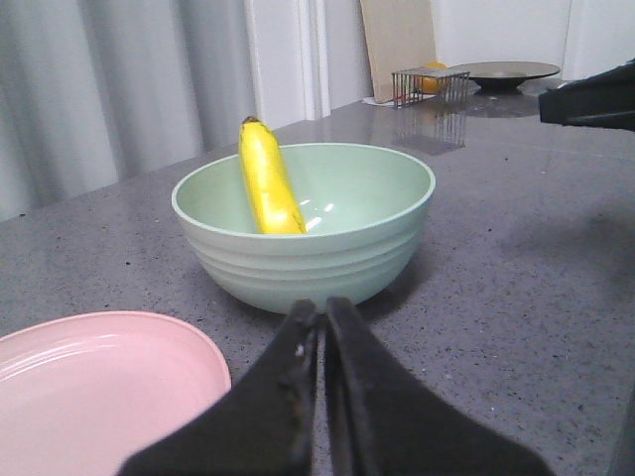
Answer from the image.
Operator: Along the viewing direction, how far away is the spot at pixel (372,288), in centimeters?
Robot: 32.7 centimeters
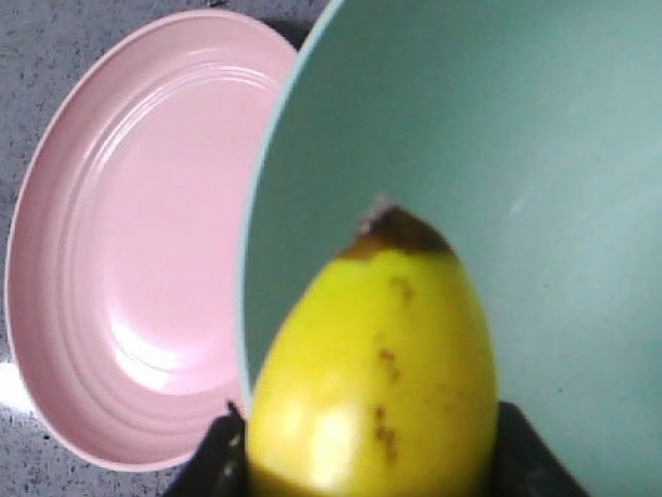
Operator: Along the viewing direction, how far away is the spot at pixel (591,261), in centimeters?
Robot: 22.1 centimeters
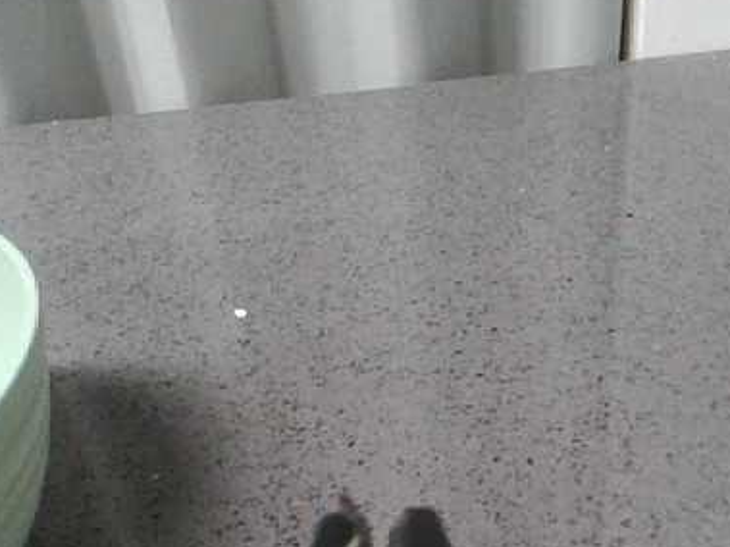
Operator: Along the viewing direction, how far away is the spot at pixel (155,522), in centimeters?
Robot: 31.2 centimeters
